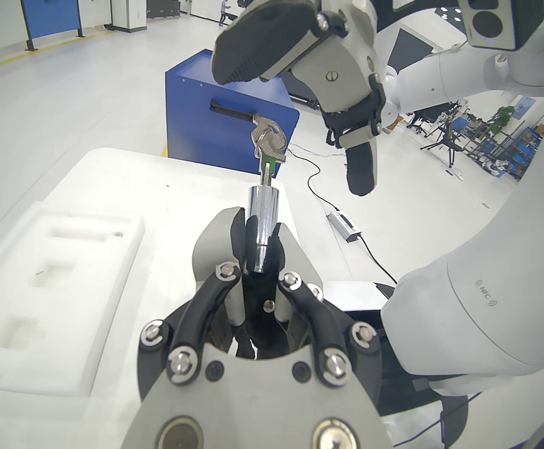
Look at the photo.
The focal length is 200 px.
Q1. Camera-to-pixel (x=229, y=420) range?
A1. 4.8 cm, roughly.

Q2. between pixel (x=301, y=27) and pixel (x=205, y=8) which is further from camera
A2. Pixel (x=205, y=8) is more distant.

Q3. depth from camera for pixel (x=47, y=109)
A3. I'd say 162.0 cm.

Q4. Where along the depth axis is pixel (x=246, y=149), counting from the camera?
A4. Looks like 70.1 cm.

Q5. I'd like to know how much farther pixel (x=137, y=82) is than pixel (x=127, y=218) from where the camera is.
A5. by 206.7 cm

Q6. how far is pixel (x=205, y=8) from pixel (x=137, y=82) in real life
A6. I get 543.6 cm.

